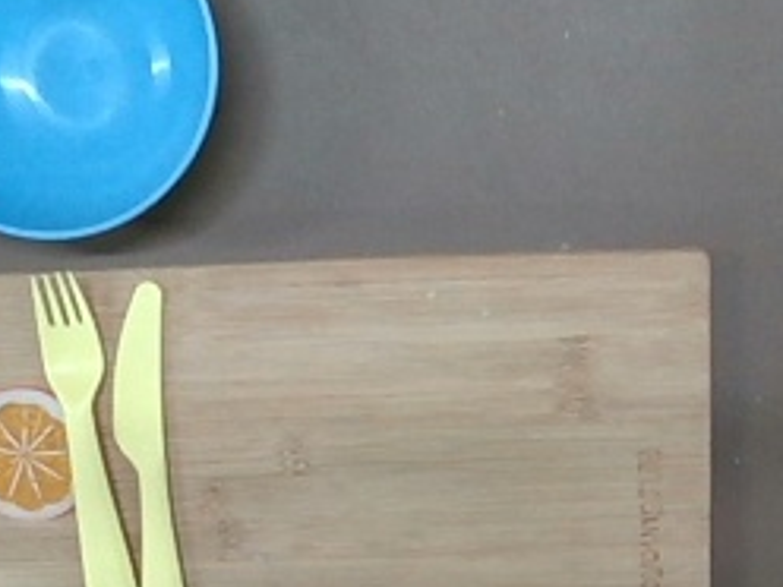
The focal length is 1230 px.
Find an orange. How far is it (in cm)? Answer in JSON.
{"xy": [14, 433], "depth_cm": 52.4}
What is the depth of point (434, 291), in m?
0.513
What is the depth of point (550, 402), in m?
0.520
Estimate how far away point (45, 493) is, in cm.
52.9
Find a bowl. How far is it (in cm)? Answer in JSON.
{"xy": [42, 67], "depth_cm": 49.5}
